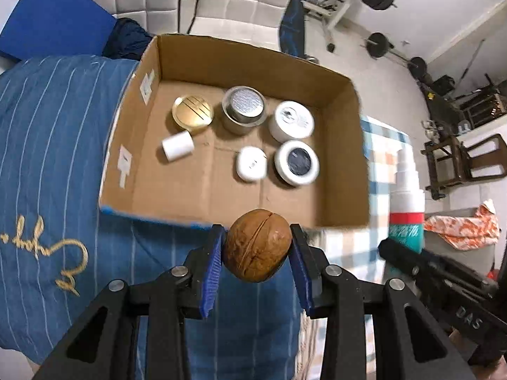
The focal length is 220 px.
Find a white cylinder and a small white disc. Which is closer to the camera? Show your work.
White cylinder: pixel (178, 145), depth: about 28.7 cm
Small white disc: pixel (252, 164), depth: about 31.8 cm
Comparison: 28.7 < 31.8
Answer: white cylinder
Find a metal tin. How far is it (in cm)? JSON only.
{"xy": [244, 108], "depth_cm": 30.2}
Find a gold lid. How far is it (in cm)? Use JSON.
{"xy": [193, 112], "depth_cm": 30.5}
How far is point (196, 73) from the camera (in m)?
0.327
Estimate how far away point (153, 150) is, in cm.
30.4
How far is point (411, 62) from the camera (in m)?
1.881
